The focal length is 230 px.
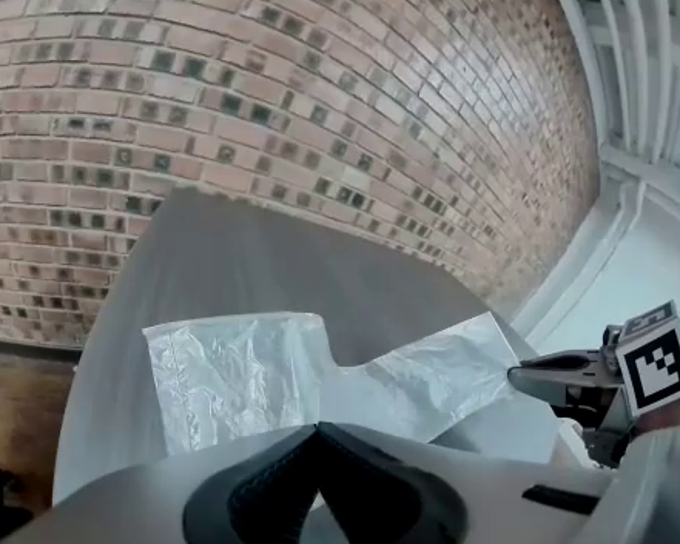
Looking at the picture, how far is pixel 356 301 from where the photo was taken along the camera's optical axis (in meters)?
0.384

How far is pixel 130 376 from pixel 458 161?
105.8cm

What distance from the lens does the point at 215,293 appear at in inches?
9.48

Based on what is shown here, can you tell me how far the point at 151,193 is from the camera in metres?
0.472

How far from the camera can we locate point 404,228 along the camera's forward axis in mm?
899

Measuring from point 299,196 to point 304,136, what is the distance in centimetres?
16.6

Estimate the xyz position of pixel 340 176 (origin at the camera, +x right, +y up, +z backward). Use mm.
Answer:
(2, 287, -682)

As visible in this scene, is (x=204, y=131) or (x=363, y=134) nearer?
(x=204, y=131)

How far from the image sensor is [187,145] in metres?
0.462

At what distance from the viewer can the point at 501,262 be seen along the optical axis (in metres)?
1.415

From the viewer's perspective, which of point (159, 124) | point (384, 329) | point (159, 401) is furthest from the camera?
point (159, 124)

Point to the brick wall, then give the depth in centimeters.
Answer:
(215, 97), 43.4 centimeters

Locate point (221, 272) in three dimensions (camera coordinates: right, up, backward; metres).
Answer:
(-0.155, 0.002, -0.282)

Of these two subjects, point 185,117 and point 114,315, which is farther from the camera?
point 185,117

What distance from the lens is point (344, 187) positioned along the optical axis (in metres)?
0.706

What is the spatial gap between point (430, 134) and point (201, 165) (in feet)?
2.312

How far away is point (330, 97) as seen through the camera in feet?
1.791

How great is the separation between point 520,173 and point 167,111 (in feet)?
4.747
